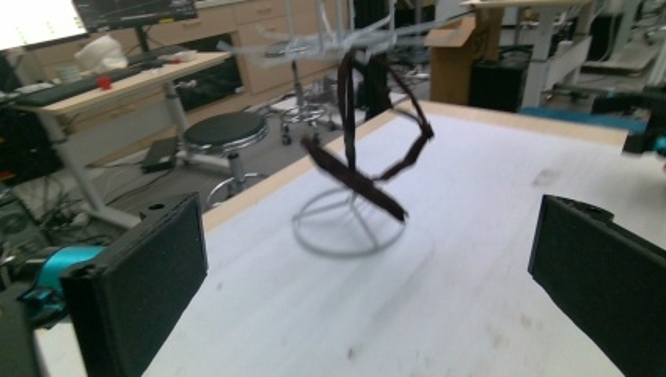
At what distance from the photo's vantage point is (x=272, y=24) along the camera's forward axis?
2.811m

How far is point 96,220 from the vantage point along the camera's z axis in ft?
5.362

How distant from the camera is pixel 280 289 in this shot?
1.108 feet

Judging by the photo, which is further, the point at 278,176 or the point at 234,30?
the point at 234,30

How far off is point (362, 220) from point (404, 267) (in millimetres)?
92

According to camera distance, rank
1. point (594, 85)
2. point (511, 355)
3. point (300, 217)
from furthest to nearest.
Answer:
1. point (594, 85)
2. point (300, 217)
3. point (511, 355)

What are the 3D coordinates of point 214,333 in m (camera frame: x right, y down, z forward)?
(-0.105, 0.129, 0.302)

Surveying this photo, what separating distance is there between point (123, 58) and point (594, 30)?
340.0 cm

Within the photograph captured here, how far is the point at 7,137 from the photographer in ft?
6.370

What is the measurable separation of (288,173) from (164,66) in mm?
1213

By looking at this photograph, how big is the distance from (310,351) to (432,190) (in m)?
0.266

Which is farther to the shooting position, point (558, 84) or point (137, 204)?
point (558, 84)

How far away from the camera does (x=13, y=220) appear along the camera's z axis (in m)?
1.217

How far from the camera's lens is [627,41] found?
10.774 feet

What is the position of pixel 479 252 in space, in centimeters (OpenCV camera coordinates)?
(15.1, 6.6, 35.0)

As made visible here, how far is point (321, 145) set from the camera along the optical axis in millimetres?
2139

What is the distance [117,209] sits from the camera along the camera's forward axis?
1733 millimetres
